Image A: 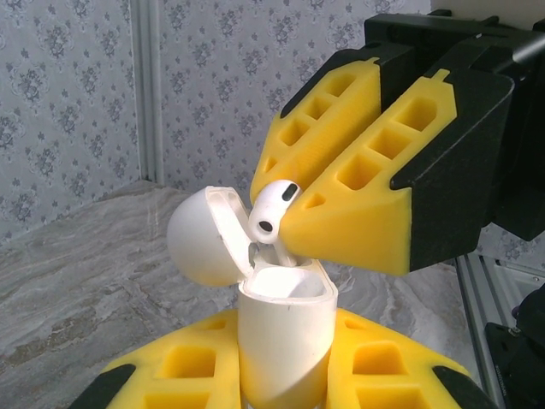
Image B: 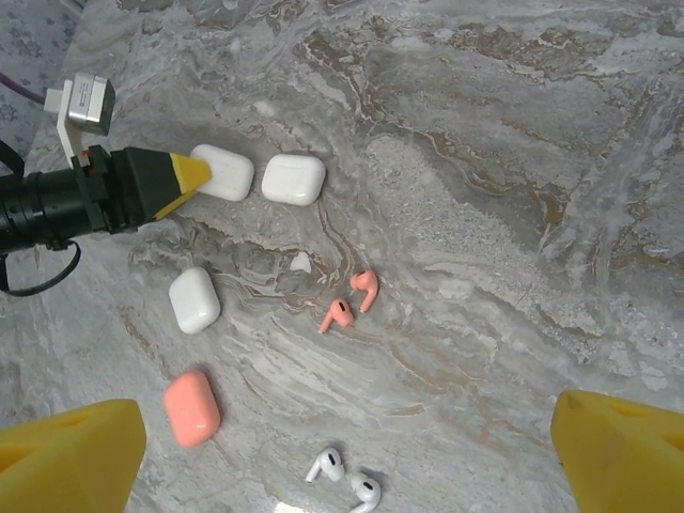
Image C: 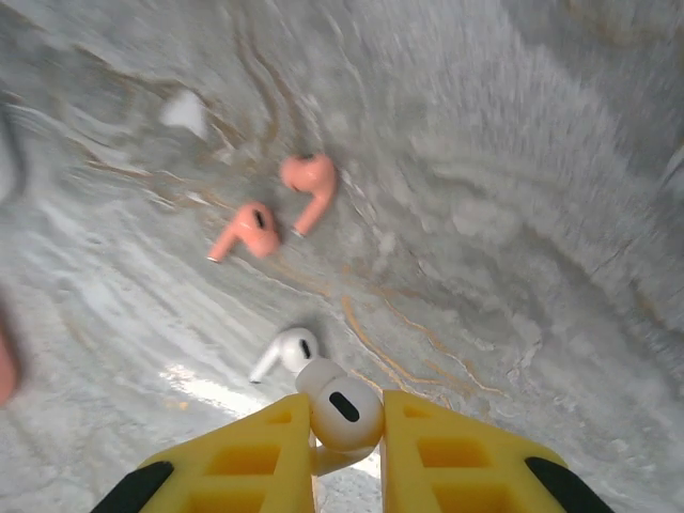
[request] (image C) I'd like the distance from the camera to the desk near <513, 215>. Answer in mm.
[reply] 154 millimetres
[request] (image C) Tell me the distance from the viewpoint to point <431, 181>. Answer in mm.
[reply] 160 millimetres
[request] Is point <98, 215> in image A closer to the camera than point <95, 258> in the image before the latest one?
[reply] No
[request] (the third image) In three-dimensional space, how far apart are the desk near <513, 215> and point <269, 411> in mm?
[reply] 115 millimetres
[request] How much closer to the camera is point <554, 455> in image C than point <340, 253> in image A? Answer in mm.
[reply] 23 millimetres
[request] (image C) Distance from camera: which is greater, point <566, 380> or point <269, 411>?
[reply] Point <566, 380>
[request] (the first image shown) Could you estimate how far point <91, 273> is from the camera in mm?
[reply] 489 millimetres
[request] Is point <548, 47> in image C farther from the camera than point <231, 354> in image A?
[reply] Yes
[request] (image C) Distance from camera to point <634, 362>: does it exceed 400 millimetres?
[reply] No
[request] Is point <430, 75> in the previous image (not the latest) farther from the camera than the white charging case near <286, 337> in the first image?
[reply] Yes
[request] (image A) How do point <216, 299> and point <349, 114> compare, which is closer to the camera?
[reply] Point <349, 114>
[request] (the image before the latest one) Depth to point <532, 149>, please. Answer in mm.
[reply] 303 millimetres
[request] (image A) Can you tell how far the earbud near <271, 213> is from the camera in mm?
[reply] 86 millimetres
